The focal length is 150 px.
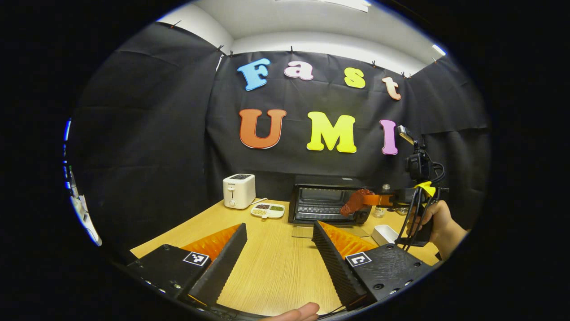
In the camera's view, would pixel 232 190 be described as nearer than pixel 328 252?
No

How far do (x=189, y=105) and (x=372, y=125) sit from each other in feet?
3.780

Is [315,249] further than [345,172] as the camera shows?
No

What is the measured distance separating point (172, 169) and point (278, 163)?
0.594 meters

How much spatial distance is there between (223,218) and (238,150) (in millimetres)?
476

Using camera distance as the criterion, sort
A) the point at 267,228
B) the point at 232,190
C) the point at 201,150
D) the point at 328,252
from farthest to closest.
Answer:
the point at 201,150 > the point at 232,190 > the point at 267,228 > the point at 328,252

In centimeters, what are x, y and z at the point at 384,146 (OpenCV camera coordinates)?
(68.5, -11.3, 81.1)

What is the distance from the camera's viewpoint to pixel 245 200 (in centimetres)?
60.8

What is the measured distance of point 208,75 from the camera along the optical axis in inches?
25.97

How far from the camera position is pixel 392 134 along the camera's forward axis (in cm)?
80.8

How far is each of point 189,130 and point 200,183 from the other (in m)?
0.357

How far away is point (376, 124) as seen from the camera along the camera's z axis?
838mm

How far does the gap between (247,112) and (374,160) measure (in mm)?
896

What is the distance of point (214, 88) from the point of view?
29.87 inches

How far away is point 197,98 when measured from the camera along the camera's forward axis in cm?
63.4

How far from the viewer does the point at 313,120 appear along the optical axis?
0.860 metres

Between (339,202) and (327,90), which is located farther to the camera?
(327,90)

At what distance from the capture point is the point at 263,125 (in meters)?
0.847

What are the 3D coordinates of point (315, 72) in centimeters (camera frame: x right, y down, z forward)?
(22.4, -72.8, 84.5)

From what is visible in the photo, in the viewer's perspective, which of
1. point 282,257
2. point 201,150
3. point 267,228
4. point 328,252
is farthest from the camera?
point 201,150

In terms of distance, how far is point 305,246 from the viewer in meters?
0.366

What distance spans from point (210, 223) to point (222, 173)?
1.546ft

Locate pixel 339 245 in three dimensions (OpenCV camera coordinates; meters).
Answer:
(0.043, 0.075, 0.088)
